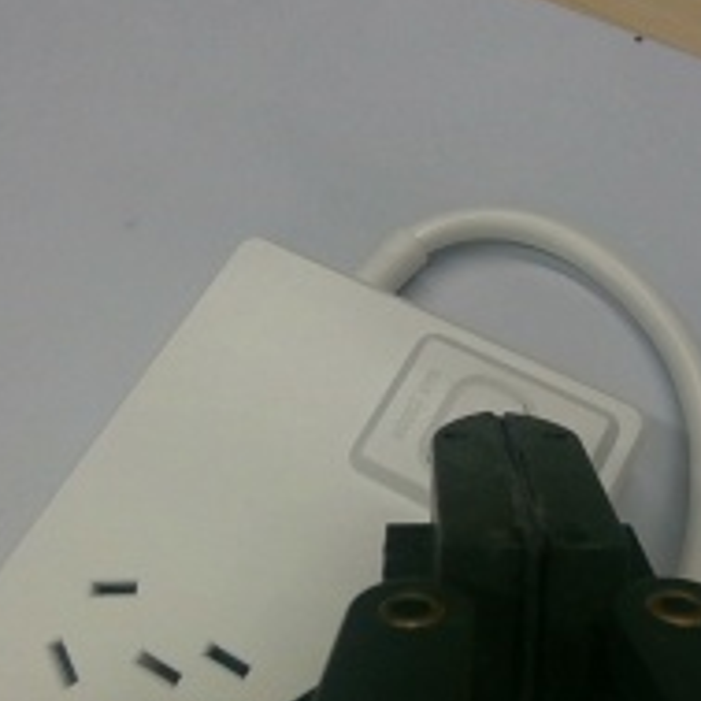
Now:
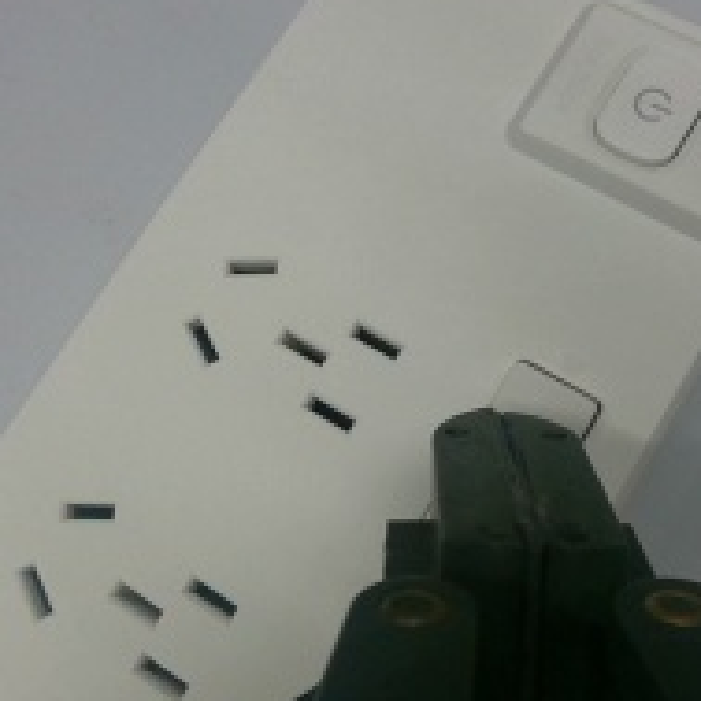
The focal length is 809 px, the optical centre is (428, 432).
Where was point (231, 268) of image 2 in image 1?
[92, 590]
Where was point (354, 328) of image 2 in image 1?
[206, 651]
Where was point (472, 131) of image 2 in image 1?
[320, 453]
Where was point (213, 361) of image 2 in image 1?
[69, 687]
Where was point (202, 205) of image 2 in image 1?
[67, 525]
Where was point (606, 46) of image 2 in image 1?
[438, 376]
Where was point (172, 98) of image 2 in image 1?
[57, 387]
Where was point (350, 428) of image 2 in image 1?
out of view
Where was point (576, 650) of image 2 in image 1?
on the gripper
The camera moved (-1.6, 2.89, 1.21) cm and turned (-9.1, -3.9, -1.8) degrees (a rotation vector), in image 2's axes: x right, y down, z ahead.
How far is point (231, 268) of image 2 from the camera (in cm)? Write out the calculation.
Match in image 1: (92, 590)
Lens distortion: small
With the camera's turn undone = (92, 590) rotated by (9.1, 3.9, 1.8) degrees = (157, 448)
Disparity in y = 448 − 268 = 180 px
Pixels from centre = 448 − 432 = 16 px
Depth = (focal length × move down − pixels from centre × move ahead) ÷ disparity = (809 × 2.89 − 16 × 1.21) ÷ 180 = (2338.01 − 19.36) ÷ 180 = 2318.65 ÷ 180 = 12.9 cm
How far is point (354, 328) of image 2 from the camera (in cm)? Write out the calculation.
Match in image 1: (206, 651)
Lens distortion: small
With the camera's turn undone = (206, 651) rotated by (9.1, 3.9, 1.8) degrees = (265, 509)
Disparity in y = 509 − 328 = 181 px
Pixels from centre = 509 − 432 = 77 px
Depth = (focal length × move down − pixels from centre × move ahead) ÷ disparity = (809 × 2.89 − 77 × 1.21) ÷ 181 = (2338.01 − 93.17) ÷ 181 = 2244.84 ÷ 181 = 12.4 cm
